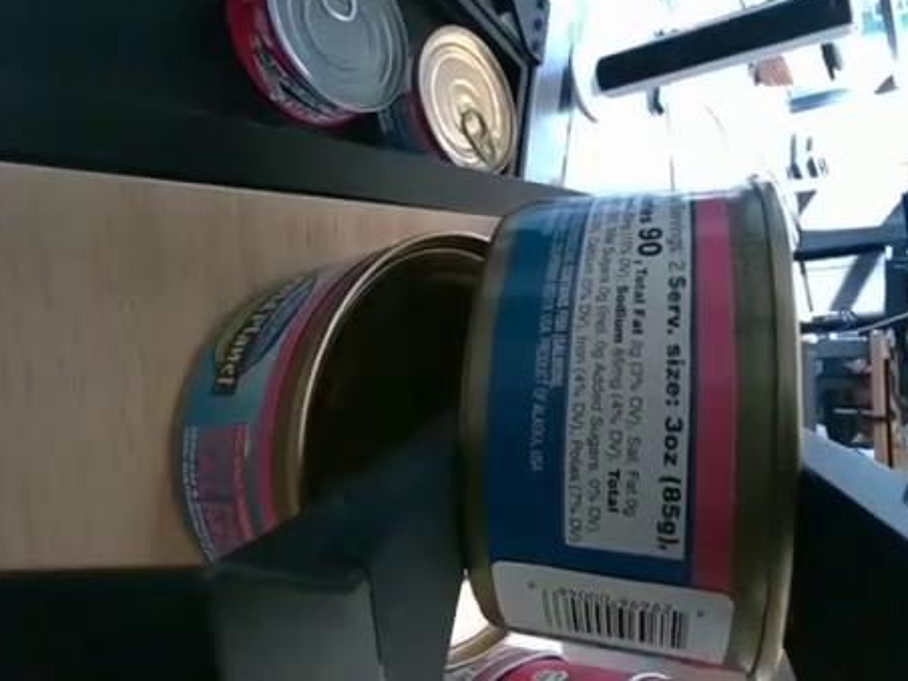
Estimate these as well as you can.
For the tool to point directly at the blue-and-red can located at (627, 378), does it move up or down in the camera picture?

Up from the camera's view.

